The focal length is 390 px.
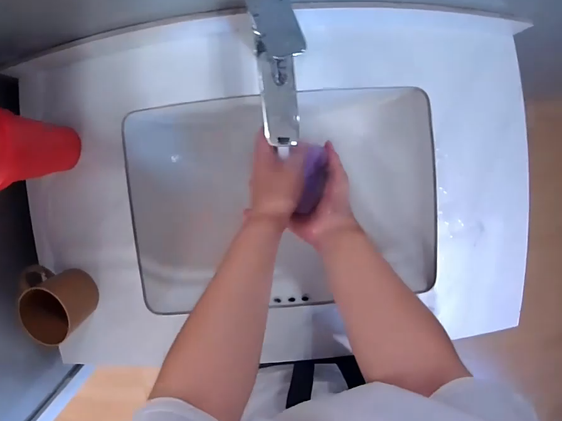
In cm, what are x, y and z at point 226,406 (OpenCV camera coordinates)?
(-5.5, 21.0, 37.4)

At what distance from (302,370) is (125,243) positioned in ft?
1.037

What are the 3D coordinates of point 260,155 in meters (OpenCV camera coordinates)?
(-0.024, -0.066, 0.465)

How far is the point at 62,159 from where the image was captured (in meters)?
0.469

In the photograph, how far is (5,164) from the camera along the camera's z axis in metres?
0.338

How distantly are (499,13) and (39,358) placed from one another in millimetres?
955

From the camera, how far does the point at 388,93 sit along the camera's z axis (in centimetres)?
54.0

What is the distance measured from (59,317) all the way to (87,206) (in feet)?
0.557

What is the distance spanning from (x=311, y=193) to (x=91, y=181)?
1.030ft

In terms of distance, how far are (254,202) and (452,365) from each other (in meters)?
0.297

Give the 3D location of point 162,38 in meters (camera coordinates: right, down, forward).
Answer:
(-0.160, -0.244, 0.486)

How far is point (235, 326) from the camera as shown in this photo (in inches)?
16.02

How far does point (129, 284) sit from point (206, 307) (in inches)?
8.10

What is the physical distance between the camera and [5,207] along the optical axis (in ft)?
1.601

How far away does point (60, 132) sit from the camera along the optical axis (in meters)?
0.444

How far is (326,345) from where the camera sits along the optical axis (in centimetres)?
54.2

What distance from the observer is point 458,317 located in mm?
552

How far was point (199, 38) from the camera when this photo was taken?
493mm
